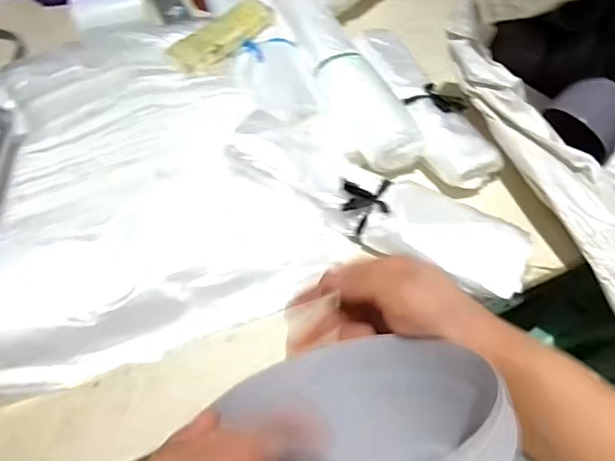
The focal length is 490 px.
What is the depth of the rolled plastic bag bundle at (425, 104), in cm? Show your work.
Endpoints: (373, 29), (481, 187)
True span ≈ 29.4 cm
Apparent span = √((481 - 373)² + (187 - 29)²) = 191 px
Distance from the camera = focal length · true span / apparent span = 490 · 29.4 / 191 = 75.4 cm
